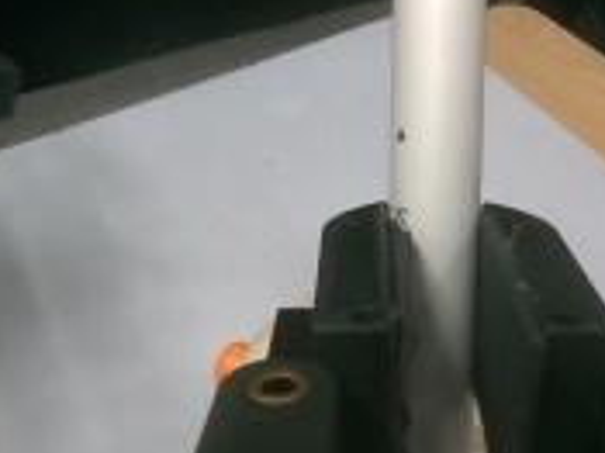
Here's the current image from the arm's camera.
the point at (509,22) range from camera = 53.8 centimetres
the point at (101,430) range from camera = 30.8 centimetres
the point at (250,29) range from camera = 146.9 centimetres
the point at (299,91) range from camera = 45.9 centimetres
